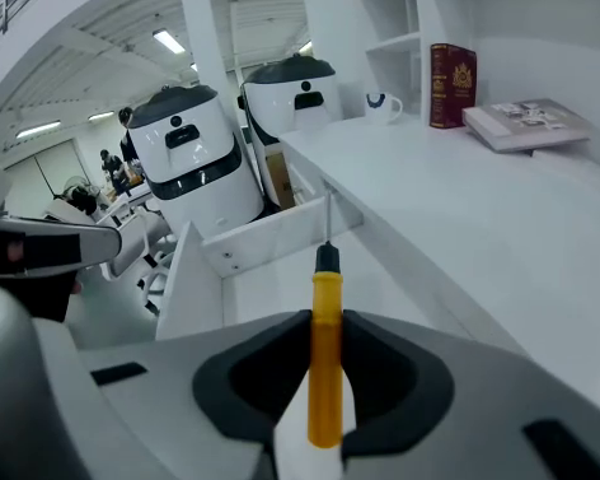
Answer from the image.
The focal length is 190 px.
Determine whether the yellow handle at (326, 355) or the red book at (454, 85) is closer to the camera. The yellow handle.
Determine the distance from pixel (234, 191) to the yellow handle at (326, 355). Around 114cm.
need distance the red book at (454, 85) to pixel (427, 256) Around 53cm.
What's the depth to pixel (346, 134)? Around 45cm.
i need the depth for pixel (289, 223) Around 32cm.
